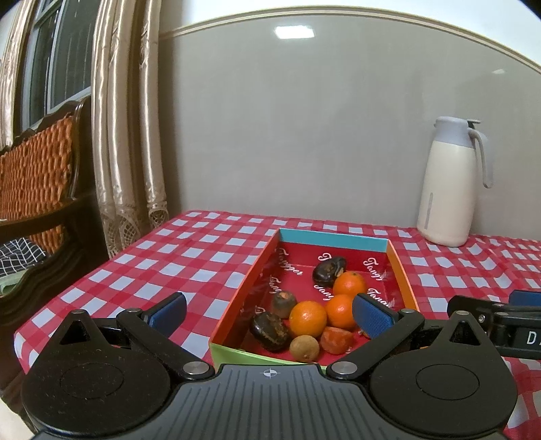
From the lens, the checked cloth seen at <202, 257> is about 40.9 cm away.
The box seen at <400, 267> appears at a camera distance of 26.5 cm.
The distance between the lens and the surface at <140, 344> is 7.0 cm.
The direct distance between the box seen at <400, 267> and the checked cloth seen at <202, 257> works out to 30.0 cm.
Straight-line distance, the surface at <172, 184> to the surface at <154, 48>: 41.2 cm.
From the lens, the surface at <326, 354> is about 22.0 cm away.
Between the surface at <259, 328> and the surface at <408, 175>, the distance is 51.6 cm.
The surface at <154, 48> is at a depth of 49.6 cm.
